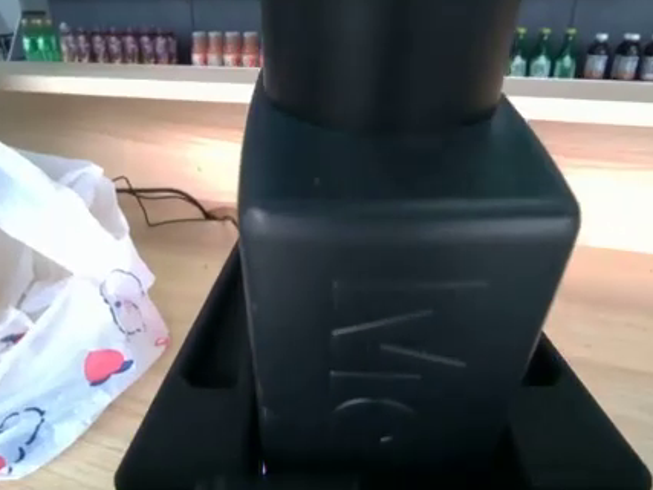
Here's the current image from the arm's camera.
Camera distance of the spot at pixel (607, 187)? It's about 532 mm away.
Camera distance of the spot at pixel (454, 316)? It's about 55 mm away.
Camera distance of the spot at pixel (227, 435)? It's about 69 mm away.
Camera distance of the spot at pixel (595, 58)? It's about 1719 mm away.
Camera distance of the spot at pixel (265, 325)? It's about 56 mm away.
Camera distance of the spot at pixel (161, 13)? It's about 2117 mm away.
